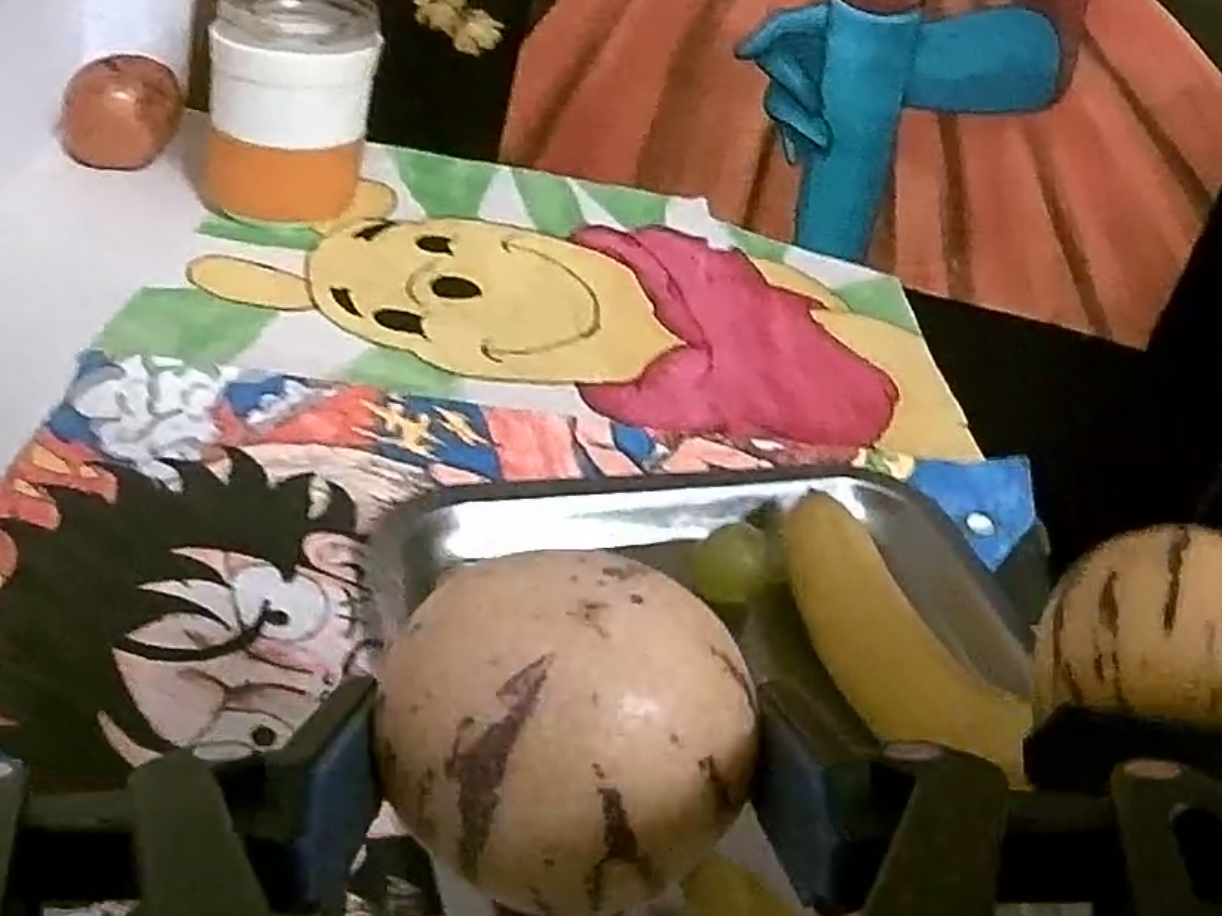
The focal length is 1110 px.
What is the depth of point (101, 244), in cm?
47.5
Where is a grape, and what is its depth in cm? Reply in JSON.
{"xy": [732, 563], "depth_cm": 34.2}
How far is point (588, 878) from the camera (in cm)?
12.0
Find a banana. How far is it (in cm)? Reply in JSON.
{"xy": [906, 683], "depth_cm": 29.4}
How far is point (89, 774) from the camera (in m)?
0.25
